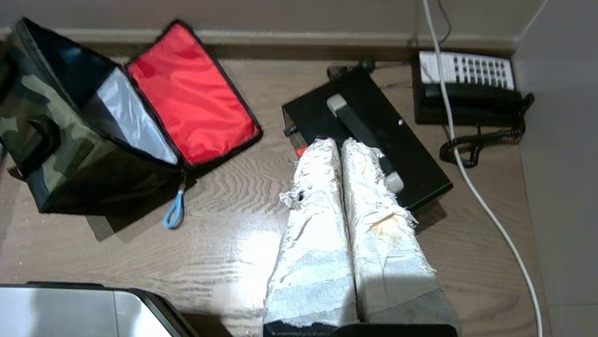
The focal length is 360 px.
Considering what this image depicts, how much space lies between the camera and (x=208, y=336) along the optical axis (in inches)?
24.63

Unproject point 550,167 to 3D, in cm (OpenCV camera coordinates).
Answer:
(43.9, -0.2, 61.2)

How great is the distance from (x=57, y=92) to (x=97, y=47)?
0.348 metres

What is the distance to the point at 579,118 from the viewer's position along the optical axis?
54.8 centimetres

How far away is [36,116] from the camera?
0.537 meters

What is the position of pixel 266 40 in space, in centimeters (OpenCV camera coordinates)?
(-7.2, -27.7, 78.5)

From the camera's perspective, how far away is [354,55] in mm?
803

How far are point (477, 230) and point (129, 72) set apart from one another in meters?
0.788

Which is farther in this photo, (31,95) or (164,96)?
(164,96)

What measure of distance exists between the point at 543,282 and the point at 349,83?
0.489 meters

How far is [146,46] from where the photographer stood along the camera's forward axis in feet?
2.700

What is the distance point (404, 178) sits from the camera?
552mm

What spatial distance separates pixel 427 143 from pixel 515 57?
267 mm

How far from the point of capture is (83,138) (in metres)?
0.535

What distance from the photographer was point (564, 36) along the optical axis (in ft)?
1.941

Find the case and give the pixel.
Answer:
[419,155]

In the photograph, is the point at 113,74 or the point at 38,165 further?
the point at 113,74
